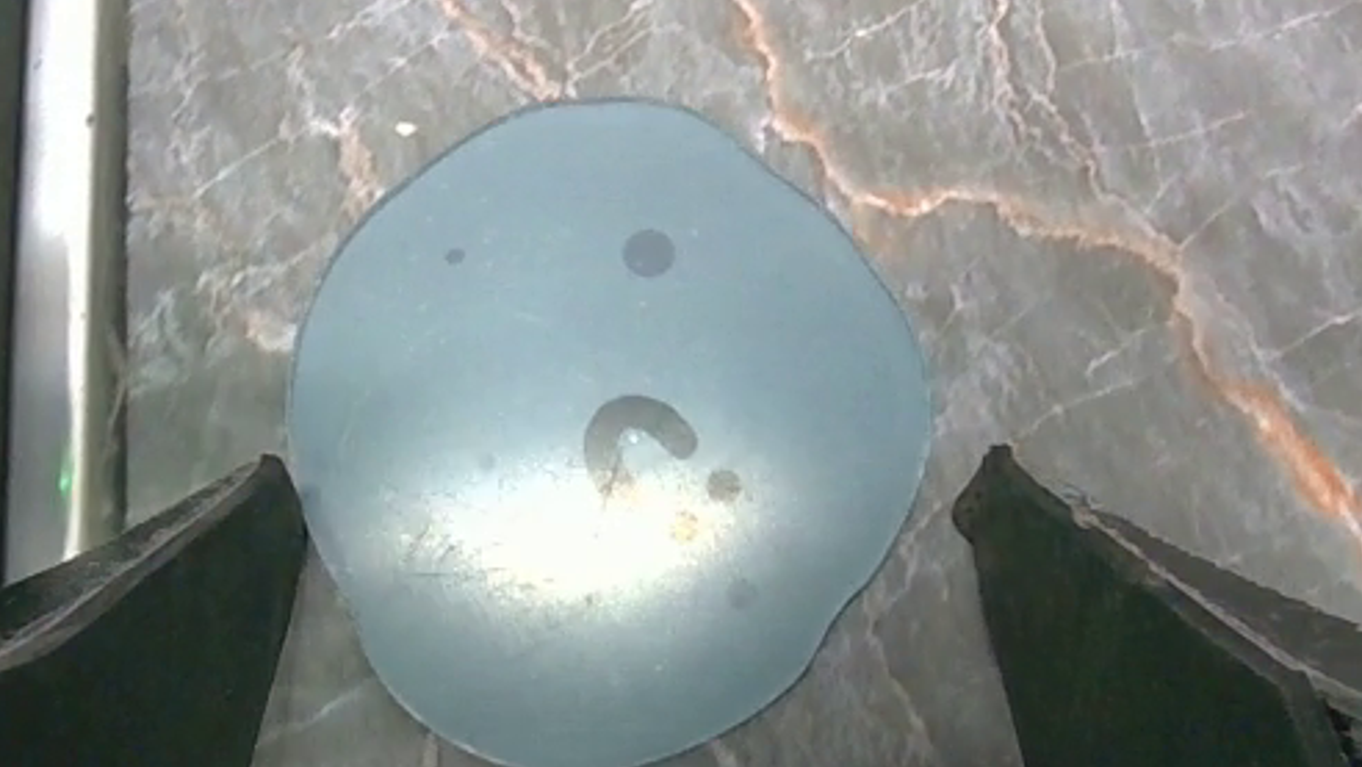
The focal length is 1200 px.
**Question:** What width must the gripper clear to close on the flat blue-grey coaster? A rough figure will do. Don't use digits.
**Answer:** Eighty-two millimetres

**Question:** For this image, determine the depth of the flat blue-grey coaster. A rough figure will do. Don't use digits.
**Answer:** One hundred fifty-five millimetres

